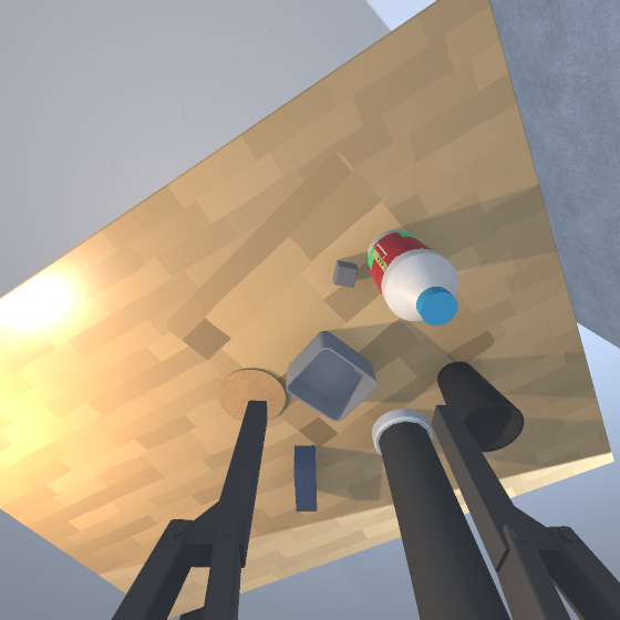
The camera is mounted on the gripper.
Of the block at [305, 478] and the bottle at [413, 278], the more remote from the camera is the block.
Checking the cup at [476, 395] against the tray at [330, 376], the one with less depth is the cup.
Of the cube at [345, 274] and the coaster at [250, 389], the camera is closer to the cube.
From the block at [305, 478] to the spot at [51, 367] it is 0.397 meters.
The spot at [168, 390] appears at a camera distance of 0.491 meters.
Along the camera's viewing axis, the spot at [91, 454] is 0.542 meters out.
The straight-line distance between the cup at [476, 395] and the tray at [330, 376] is 0.187 meters.
Measured from the camera, the spot at [151, 227] is 0.393 meters away.
